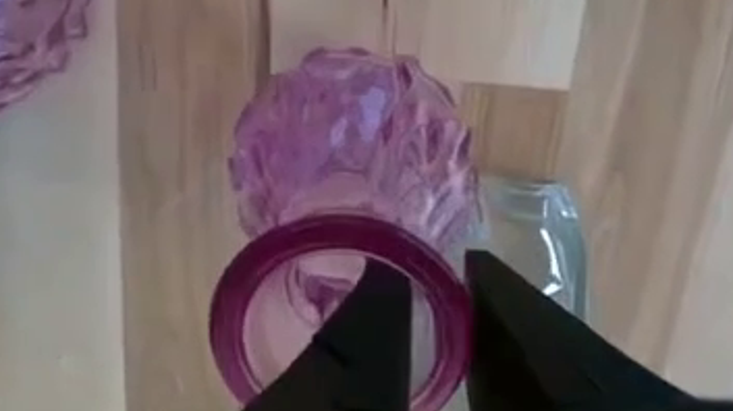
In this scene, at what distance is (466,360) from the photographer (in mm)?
96

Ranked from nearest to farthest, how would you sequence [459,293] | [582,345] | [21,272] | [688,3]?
1. [582,345]
2. [459,293]
3. [688,3]
4. [21,272]

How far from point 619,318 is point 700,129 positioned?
0.217ft

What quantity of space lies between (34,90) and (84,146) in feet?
0.07

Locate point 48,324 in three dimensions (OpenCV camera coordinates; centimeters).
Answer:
(-10.3, 3.8, 21.9)

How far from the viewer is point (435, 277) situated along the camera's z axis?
0.10m

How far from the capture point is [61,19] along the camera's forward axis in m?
0.17

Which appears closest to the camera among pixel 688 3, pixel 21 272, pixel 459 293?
pixel 459 293

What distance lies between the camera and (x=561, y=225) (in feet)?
0.69

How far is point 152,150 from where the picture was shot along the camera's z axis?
7.85 inches

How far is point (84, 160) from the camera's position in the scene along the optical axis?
0.20m

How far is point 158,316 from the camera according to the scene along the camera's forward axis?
21.9 cm

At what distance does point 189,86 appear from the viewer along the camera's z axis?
19.3cm

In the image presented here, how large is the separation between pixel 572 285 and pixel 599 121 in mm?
53

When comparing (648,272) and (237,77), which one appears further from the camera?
(648,272)

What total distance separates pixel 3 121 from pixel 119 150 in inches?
1.35

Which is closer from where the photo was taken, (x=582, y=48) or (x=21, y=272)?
(x=582, y=48)

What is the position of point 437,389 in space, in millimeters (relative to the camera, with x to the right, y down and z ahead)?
(10, 26, 96)

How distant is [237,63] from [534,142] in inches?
3.55

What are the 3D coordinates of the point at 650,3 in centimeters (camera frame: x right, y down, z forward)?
(8.1, -5.7, 18.7)

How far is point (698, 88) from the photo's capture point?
0.643 ft

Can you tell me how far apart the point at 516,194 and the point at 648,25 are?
0.202 feet
